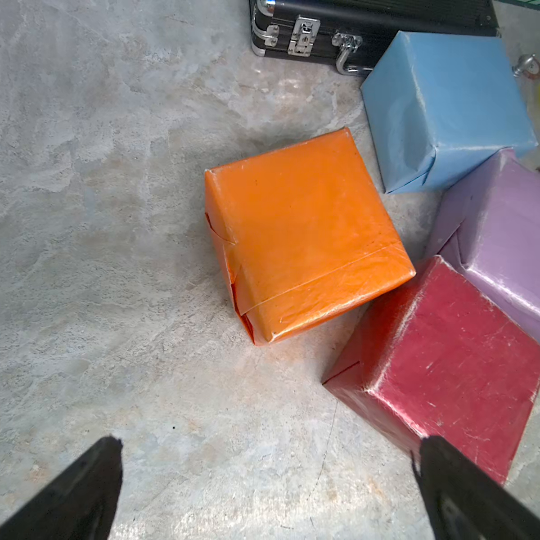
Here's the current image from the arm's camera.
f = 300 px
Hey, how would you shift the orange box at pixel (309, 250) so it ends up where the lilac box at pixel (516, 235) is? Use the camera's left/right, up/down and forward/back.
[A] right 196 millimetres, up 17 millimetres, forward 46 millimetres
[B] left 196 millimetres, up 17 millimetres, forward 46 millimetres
A
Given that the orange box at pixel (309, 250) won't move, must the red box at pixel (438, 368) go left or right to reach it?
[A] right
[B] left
B
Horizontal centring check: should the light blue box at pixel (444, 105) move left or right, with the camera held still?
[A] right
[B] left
B
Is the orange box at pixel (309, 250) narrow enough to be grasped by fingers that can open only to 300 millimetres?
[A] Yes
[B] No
A
